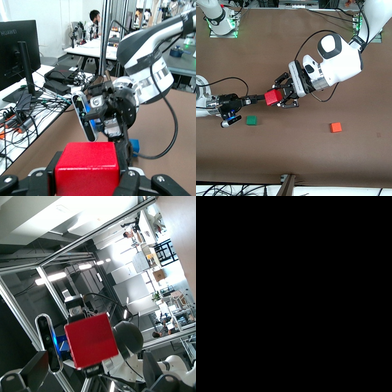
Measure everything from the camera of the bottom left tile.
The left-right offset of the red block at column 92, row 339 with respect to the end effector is 1.2 cm left.
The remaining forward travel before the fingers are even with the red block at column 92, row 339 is 7.4 cm.
